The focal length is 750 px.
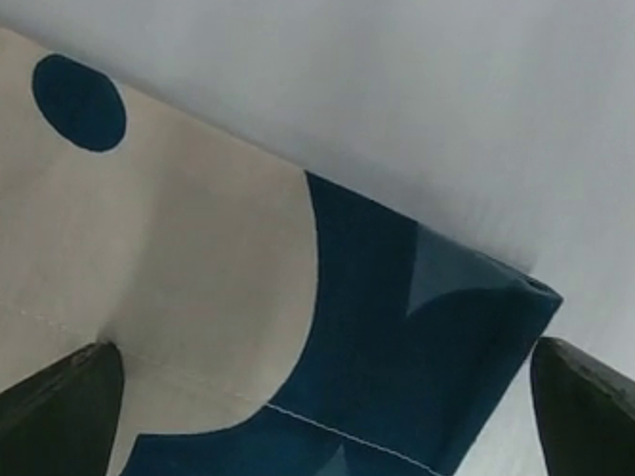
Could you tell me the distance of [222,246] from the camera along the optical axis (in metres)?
0.144

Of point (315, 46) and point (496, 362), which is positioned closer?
point (315, 46)

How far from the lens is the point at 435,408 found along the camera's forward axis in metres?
0.160

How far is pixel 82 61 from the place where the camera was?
13.3cm

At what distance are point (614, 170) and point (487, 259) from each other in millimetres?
32

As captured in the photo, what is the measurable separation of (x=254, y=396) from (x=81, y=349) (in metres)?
0.036

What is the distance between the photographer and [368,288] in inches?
5.94

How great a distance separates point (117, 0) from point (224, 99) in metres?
0.025

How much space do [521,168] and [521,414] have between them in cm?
5.6

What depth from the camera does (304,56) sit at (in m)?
0.137

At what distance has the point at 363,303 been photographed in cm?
15.1

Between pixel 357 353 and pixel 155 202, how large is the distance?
0.051 m

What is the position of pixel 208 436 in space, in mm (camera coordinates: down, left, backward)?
(41, 23, -154)

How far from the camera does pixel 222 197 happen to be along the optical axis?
14.2cm

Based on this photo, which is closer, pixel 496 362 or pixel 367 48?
pixel 367 48

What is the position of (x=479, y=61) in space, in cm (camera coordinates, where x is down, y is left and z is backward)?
(-3.3, -3.1, -14.2)

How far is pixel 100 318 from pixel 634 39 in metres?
0.117

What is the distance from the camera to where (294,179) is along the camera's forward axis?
143mm

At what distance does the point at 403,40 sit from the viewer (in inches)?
5.49

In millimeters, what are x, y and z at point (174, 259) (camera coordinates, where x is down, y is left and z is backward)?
(4, 27, -143)
